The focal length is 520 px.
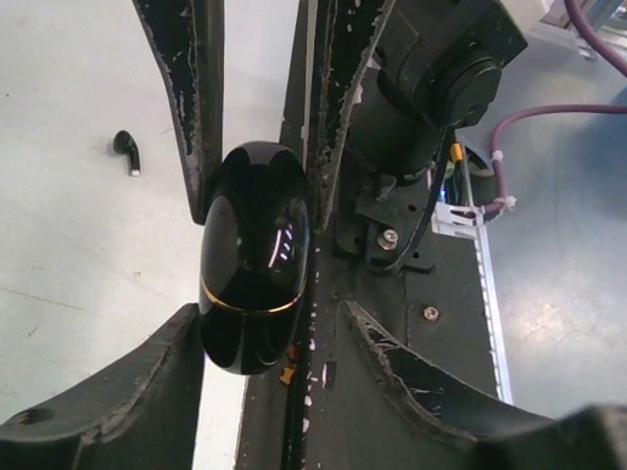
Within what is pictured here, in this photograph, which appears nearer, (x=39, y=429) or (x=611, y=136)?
(x=39, y=429)

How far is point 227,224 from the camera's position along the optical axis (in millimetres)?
111

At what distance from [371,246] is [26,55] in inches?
11.11

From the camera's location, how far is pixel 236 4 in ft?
1.56

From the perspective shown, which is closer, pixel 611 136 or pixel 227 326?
pixel 227 326

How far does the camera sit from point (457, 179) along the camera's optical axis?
1.383ft

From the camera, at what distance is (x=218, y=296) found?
106mm

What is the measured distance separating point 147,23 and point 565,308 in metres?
0.36

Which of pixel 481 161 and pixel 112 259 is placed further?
pixel 481 161

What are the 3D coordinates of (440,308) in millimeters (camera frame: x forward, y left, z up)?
(343, -81, -48)

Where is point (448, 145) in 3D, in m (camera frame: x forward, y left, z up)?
(0.360, -0.090, 0.060)

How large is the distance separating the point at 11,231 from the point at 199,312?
0.719ft

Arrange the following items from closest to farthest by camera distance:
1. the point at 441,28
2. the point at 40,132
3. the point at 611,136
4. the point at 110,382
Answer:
the point at 110,382, the point at 441,28, the point at 40,132, the point at 611,136

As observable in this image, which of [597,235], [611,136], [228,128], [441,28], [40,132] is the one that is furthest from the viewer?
[611,136]

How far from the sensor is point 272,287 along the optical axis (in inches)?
4.13

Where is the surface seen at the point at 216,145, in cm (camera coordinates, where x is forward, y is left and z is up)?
(11.8, 2.2, 2.0)

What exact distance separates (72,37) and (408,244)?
0.971ft

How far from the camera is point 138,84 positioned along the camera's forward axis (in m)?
0.38

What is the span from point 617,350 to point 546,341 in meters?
0.06

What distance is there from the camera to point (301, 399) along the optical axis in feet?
0.93

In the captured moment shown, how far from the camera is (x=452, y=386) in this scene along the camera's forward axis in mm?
89

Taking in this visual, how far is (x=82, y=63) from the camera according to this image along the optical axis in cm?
37.8

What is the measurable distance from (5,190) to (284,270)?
0.870 feet
